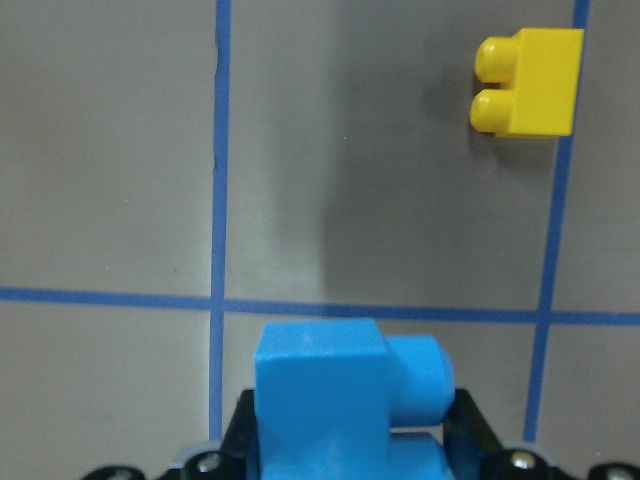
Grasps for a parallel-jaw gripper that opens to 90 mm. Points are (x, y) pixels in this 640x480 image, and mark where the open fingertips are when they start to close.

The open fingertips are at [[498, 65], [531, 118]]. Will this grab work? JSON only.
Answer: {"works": false, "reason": "too_narrow"}

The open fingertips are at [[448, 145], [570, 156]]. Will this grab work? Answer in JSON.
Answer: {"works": false, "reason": "slips"}

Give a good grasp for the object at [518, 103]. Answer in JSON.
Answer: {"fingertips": [[480, 33], [549, 149]]}

